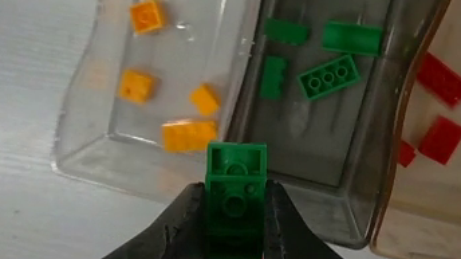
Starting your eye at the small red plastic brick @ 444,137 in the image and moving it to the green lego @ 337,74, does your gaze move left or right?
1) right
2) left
2
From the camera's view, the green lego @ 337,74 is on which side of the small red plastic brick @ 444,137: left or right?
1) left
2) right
1
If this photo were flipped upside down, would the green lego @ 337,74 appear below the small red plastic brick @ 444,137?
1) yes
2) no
1
